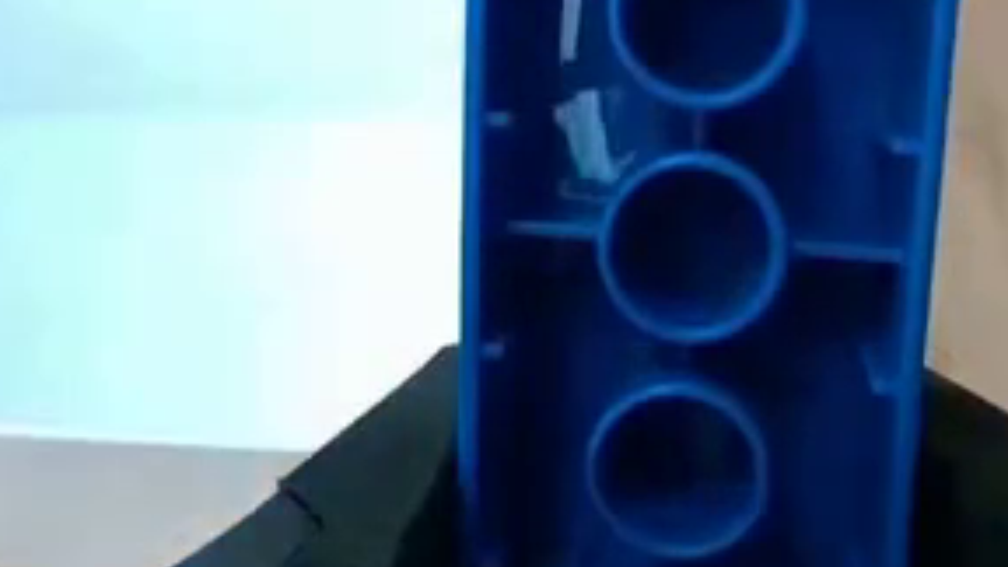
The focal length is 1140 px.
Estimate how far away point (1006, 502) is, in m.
0.072
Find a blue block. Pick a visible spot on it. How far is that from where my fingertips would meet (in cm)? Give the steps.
Where the fingertips would meet: at (650, 401), depth ≈ 11.0 cm
Blue block: at (617, 565), depth ≈ 8.2 cm
Forward = object depth − fingertip depth = 8.2 − 11.0 = -2.8 cm
Right of the fingertips ≈ -0.5 cm
Down from the fingertips ≈ 0.7 cm
Straight-line distance = √(forward² + right² + down²) = √((-2.8)² + (-0.5)² + 0.7²) = 2.9 cm
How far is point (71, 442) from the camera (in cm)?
15.6
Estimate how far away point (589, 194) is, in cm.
8.2
